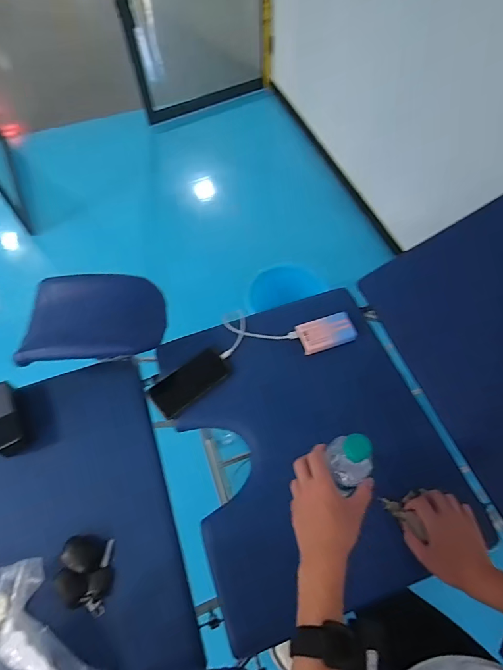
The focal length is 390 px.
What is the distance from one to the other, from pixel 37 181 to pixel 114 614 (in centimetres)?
255.3

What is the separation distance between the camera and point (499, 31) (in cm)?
110.0

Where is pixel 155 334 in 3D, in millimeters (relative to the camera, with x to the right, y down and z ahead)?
(-180, -2, 734)

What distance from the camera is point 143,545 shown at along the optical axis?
2.054ft

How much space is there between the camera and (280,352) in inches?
31.77

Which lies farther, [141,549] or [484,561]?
[141,549]

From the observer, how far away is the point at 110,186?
2.356m

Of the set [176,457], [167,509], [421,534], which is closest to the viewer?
[421,534]

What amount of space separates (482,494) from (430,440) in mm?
117

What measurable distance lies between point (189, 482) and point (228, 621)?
1.170 feet

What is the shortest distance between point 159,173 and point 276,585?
7.680ft

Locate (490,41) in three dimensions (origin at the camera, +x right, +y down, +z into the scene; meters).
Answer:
(0.698, -0.856, 1.138)

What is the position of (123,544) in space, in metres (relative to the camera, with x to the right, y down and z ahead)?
(-0.207, 0.339, 0.630)

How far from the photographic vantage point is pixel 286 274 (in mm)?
1652

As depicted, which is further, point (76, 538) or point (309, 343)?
point (309, 343)

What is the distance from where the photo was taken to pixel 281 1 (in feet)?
7.335

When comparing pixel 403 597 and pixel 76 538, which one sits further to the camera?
pixel 403 597

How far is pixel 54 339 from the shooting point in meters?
0.737

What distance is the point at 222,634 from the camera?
0.594 m

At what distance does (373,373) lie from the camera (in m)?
0.762

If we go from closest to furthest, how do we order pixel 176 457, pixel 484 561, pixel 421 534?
pixel 484 561
pixel 421 534
pixel 176 457

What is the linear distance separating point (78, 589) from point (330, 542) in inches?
16.58

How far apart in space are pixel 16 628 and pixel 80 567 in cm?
10.1
